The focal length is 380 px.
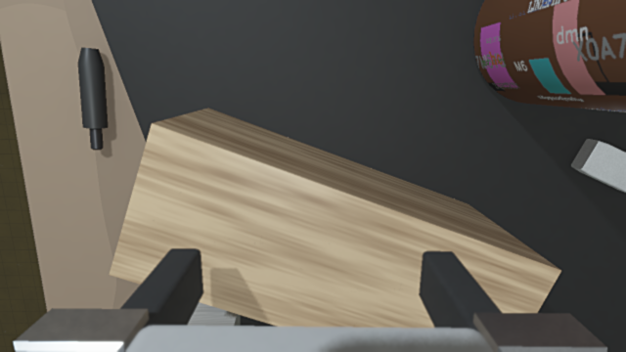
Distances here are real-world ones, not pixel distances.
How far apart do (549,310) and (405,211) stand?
15.9 cm

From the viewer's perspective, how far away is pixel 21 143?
189 millimetres

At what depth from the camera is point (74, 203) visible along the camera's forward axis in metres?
0.20

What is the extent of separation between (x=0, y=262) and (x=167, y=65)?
1.35 metres

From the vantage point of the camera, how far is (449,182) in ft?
0.66

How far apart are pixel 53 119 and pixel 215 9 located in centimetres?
9.8

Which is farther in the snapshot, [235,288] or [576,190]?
[576,190]

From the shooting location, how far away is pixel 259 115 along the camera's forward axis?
0.19 meters

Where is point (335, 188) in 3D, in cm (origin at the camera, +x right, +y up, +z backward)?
(0.7, -0.4, -12.4)

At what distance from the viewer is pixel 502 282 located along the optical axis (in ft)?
0.44

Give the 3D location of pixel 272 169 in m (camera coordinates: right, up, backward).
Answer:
(-0.013, 0.002, -0.120)

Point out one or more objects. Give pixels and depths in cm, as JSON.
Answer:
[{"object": "block", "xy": [307, 230], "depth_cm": 12.6}, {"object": "USB stick", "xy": [603, 163], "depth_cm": 19.3}, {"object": "plug", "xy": [93, 95], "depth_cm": 17.5}]

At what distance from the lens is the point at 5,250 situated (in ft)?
3.74

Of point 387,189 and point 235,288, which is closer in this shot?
point 235,288

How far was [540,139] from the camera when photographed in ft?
0.65

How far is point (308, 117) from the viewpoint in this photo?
191 millimetres

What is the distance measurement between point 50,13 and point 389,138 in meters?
0.17
